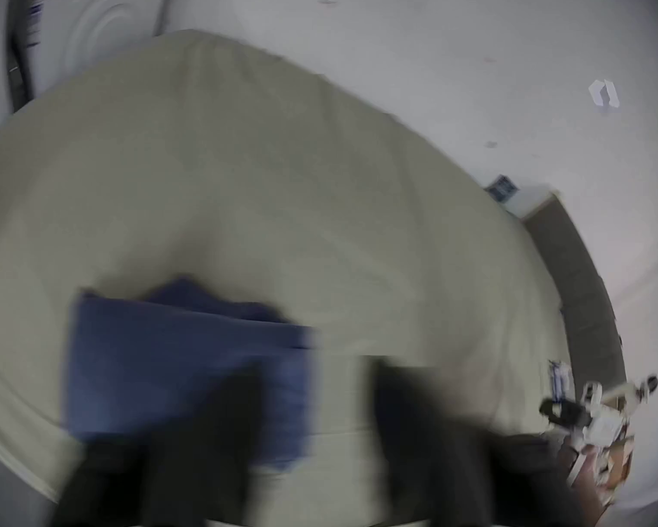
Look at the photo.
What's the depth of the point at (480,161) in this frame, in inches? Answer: 39.4 inches.
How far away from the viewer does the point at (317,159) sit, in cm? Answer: 46.5 centimeters.
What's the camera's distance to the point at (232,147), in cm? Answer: 34.8 centimeters.
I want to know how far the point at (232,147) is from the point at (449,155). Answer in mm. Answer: 1054 millimeters.
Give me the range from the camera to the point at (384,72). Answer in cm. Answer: 77.8 centimeters.
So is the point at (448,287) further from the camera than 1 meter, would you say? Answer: No.
